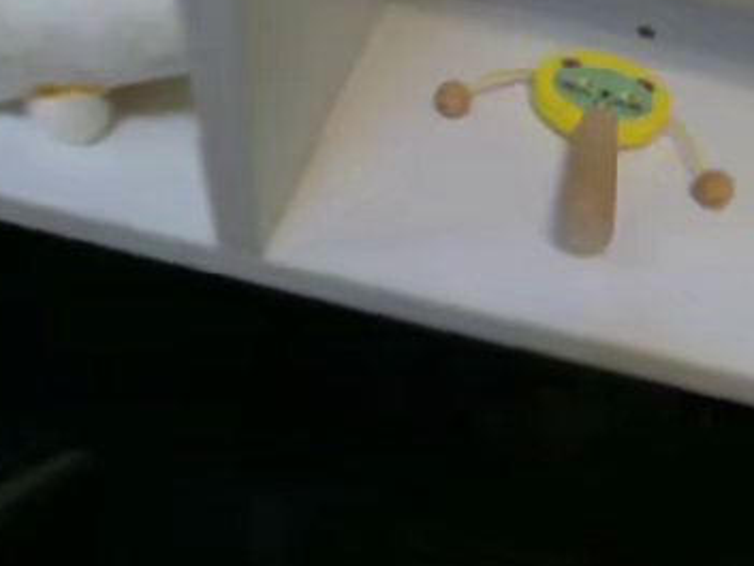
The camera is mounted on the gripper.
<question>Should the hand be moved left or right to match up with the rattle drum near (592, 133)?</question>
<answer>right</answer>
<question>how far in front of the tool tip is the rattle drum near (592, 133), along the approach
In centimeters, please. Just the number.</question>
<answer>15.5</answer>
